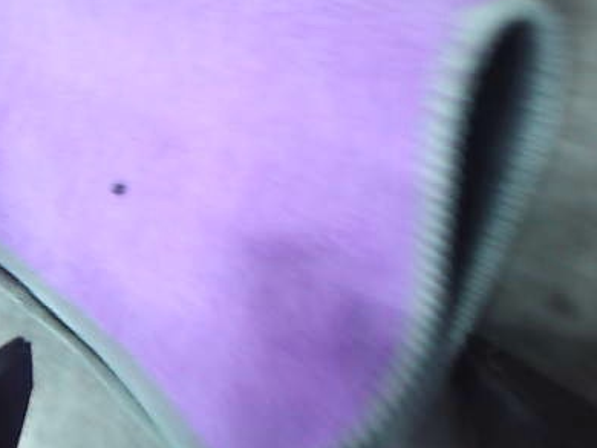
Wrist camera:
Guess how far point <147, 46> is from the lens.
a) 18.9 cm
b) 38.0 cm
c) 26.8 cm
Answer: a
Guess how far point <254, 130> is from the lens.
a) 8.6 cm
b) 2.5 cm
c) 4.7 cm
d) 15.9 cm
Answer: d
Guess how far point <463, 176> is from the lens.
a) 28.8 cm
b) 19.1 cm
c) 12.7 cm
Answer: c
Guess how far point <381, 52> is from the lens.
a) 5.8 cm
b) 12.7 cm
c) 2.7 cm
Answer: b
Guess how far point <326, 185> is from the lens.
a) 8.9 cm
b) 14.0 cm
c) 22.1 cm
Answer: b
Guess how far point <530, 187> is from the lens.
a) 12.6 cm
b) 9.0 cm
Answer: a
